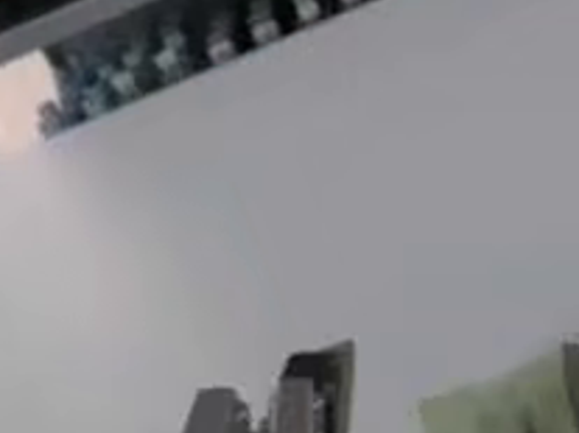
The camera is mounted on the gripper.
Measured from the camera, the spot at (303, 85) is 570 mm away.
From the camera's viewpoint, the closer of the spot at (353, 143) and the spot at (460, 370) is the spot at (460, 370).
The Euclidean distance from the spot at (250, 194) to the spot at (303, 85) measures 108 mm.
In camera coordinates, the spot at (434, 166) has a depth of 432 mm.
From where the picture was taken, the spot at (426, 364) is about 333 mm away.
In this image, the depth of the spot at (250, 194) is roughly 492 mm.
